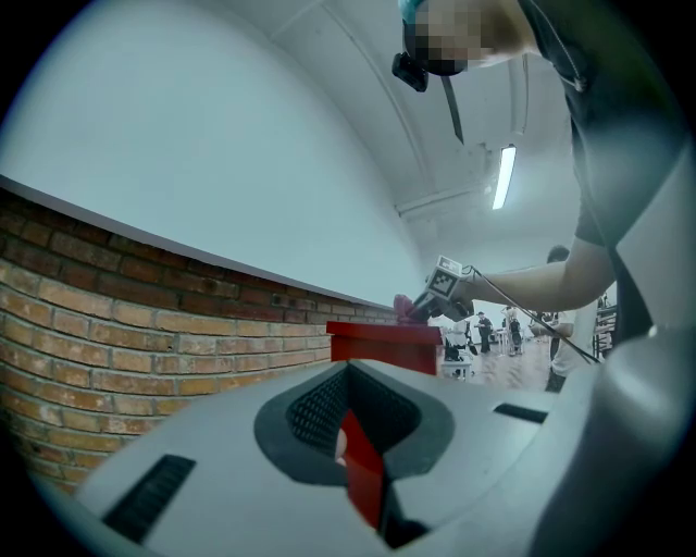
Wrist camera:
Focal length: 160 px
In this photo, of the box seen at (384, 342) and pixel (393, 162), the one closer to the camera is the box seen at (384, 342).
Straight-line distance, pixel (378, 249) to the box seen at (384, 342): 1101 millimeters.
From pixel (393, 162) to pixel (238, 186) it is 1948 millimeters.
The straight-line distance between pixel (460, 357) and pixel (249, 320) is 2081 millimeters.
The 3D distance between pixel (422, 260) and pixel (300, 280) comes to 3019 millimeters.
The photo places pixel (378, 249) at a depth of 1274 millimeters.
